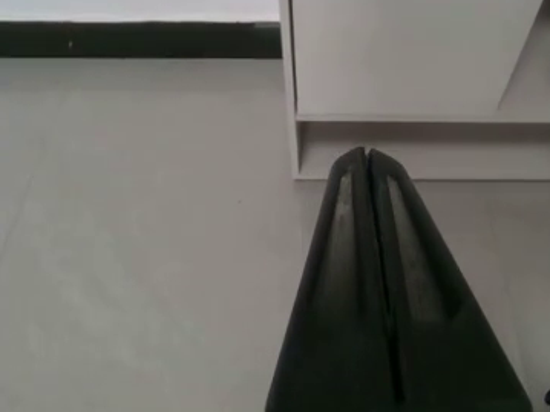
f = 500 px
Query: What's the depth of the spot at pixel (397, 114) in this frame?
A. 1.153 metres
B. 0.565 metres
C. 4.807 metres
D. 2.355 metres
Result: B
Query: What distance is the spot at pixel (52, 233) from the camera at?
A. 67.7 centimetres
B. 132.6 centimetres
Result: A
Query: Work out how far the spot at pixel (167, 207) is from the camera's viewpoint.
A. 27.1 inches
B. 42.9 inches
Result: A
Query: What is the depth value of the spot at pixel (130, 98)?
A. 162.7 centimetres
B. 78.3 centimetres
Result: B
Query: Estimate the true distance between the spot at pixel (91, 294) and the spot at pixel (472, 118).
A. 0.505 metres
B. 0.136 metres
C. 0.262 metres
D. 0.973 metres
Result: A
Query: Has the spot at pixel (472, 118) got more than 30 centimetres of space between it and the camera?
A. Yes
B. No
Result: A
